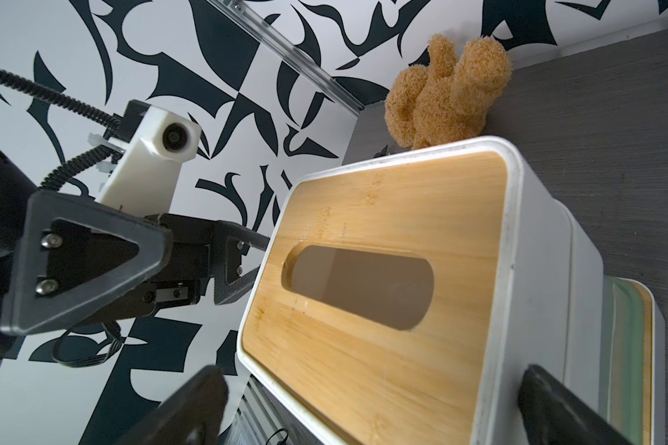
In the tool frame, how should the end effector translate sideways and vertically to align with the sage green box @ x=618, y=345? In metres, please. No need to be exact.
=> The alignment correction needed for the sage green box @ x=618, y=345 in the gripper frame is 0.16 metres right and 0.08 metres down.
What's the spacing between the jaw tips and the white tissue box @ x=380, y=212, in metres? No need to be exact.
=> The fingertips are 0.08 metres from the white tissue box @ x=380, y=212.
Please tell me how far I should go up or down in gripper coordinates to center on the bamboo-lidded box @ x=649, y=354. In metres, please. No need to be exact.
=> The up/down offset of the bamboo-lidded box @ x=649, y=354 from the tool axis, in gripper coordinates, is 0.10 metres down.
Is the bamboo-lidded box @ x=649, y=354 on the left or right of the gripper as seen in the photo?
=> The bamboo-lidded box @ x=649, y=354? right.
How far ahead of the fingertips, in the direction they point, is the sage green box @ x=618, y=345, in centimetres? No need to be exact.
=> Approx. 8 centimetres.
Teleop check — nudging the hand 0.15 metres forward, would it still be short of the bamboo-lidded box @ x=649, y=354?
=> nope
